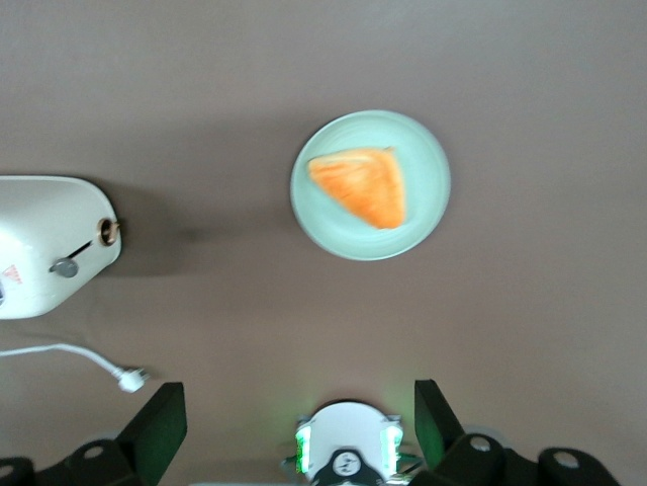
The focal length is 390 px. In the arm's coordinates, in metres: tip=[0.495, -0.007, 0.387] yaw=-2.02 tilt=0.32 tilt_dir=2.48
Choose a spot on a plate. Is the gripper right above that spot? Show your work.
Plate: pixel (334, 228)
Going straight down, the gripper lands at: (340, 162)
Offset right in the picture: about -0.011 m
Offset up in the picture: about -0.095 m
Picture right, in the arm's axes = (cos(yaw), sin(yaw)) = (cos(-2.02), sin(-2.02)) = (-0.434, -0.901)
Picture up, in the arm's axes = (-sin(yaw), cos(yaw)) = (0.901, -0.434)
Move = offset right * picture right + offset up * picture up = -0.011 * (-0.434, -0.901) + (-0.095) * (0.901, -0.434) = (-0.081, 0.051) m
New position = tip + move = (0.495, -0.007) + (-0.081, 0.051) = (0.414, 0.044) m
Length of the move = sqrt((-0.081)^2 + 0.051^2) = 0.096 m
Lined up (within 0.02 m)? 0.096 >= 0.02, so no
